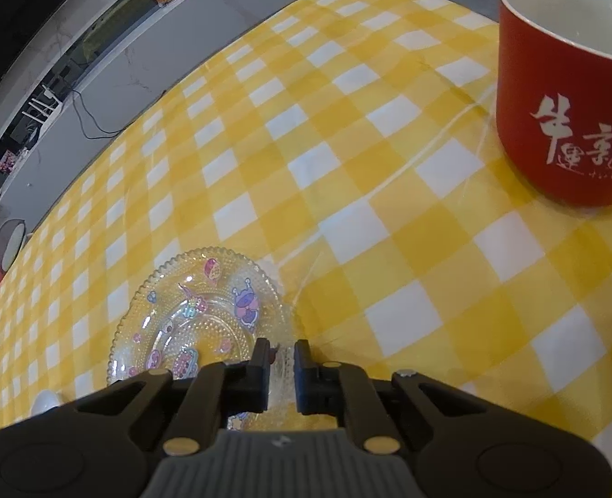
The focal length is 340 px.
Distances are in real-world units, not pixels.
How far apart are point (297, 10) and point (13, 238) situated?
1.562 metres

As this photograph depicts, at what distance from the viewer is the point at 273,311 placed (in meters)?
0.170

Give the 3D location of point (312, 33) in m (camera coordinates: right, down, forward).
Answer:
(0.010, -0.219, 0.298)

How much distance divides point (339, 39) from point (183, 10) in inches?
51.19

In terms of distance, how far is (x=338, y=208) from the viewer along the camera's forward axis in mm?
196

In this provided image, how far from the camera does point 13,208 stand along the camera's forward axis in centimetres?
138.6

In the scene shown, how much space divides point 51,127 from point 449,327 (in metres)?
1.784

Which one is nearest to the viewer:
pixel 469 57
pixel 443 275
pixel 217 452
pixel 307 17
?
pixel 217 452

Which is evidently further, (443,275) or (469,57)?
(469,57)

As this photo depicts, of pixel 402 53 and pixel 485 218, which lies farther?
pixel 402 53

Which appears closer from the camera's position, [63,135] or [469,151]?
[469,151]

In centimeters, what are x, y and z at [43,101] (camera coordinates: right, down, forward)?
(-133.0, -79.4, 124.5)

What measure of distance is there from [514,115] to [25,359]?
0.511 meters

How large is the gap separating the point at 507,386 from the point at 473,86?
0.182 metres

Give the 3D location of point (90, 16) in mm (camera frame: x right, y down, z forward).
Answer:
(-1004, -1150, 1105)

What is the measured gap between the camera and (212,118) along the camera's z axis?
11.75 inches

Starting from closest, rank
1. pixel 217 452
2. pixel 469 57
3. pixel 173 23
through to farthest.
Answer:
1. pixel 217 452
2. pixel 469 57
3. pixel 173 23

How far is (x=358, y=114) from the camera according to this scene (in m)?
0.222

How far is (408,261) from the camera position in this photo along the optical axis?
0.165 meters

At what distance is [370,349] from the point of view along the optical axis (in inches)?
6.09

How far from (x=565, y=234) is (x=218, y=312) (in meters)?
0.186

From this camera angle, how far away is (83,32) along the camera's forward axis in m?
1.151

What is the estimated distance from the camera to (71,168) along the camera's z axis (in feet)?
4.680
